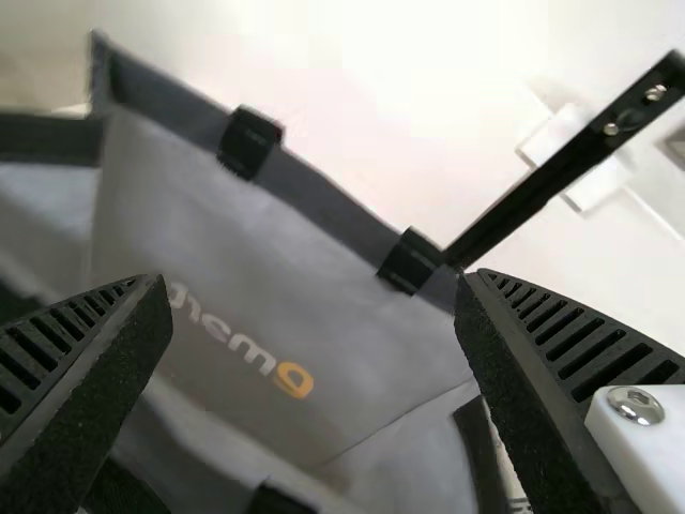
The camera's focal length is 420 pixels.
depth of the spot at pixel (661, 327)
48.3 centimetres

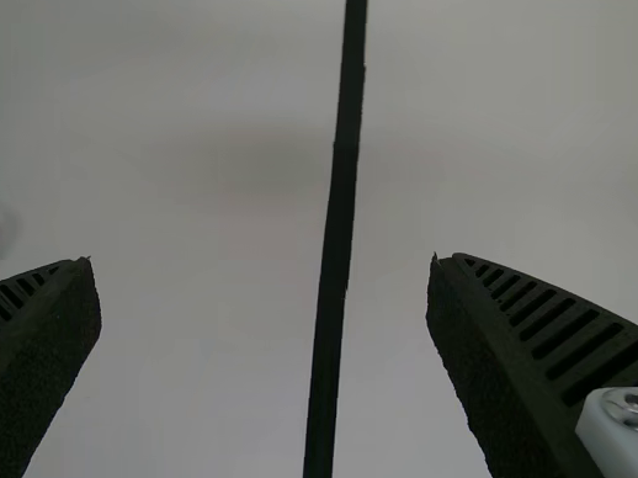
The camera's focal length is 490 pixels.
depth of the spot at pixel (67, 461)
30.2 centimetres

